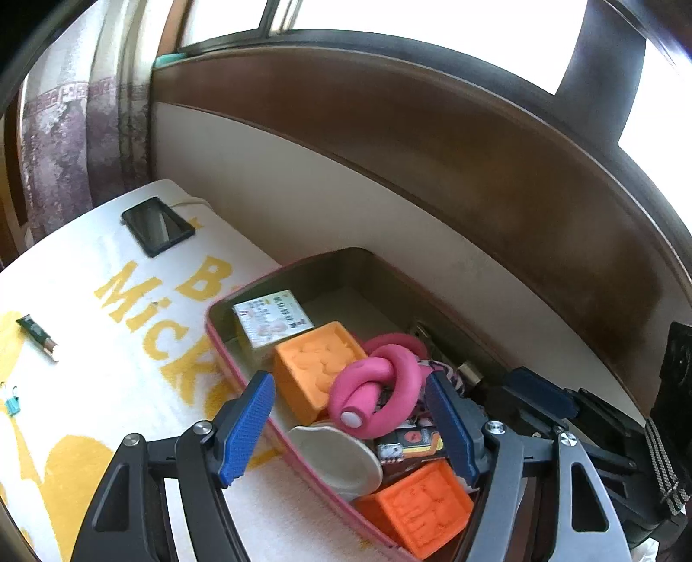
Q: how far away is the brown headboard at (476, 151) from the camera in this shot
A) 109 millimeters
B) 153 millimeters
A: B) 153 millimeters
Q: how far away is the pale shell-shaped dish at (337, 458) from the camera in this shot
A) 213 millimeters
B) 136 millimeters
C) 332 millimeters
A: B) 136 millimeters
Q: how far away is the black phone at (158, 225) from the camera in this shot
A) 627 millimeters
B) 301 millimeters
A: B) 301 millimeters
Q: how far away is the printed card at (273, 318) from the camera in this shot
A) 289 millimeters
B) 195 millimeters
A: B) 195 millimeters
